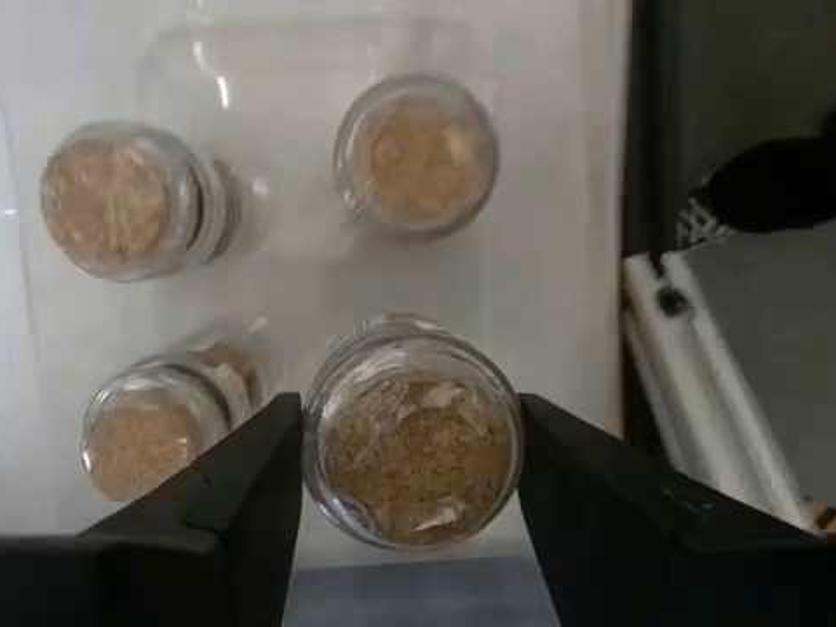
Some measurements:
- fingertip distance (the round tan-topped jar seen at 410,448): 0.019 metres
